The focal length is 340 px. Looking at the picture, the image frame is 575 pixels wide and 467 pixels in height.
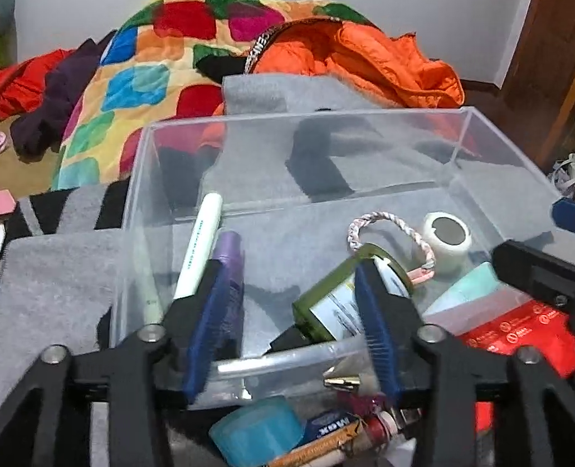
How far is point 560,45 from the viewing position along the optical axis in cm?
132.5

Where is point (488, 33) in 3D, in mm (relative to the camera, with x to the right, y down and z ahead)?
(1357, -1280, 1702)

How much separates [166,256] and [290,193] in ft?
0.345

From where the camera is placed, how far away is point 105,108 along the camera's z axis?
1.690ft

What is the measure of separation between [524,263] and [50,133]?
0.873 metres

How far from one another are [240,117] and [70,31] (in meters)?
1.735

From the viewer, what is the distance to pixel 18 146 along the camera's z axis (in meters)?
0.628

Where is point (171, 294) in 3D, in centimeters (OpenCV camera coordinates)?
(-7.2, 3.9, 20.3)

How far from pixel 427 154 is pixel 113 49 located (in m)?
0.686

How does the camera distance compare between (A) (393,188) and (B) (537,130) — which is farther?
(B) (537,130)

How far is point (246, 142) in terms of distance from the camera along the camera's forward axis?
0.221 m

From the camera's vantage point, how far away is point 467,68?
1.914 m

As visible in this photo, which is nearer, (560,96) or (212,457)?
(212,457)

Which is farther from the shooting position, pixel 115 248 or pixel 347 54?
pixel 347 54

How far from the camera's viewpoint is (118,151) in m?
0.444

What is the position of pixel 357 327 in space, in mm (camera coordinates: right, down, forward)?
(32, 44, 152)

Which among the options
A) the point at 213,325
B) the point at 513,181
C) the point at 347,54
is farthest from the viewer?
the point at 347,54

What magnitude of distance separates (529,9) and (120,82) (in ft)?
7.948

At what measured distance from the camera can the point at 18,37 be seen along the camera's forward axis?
3.746ft

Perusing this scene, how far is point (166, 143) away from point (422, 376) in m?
0.199

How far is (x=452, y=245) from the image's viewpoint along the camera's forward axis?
0.714 ft

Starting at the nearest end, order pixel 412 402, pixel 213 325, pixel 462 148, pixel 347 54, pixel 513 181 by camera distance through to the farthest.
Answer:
pixel 412 402 → pixel 213 325 → pixel 513 181 → pixel 462 148 → pixel 347 54

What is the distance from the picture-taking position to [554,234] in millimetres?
179
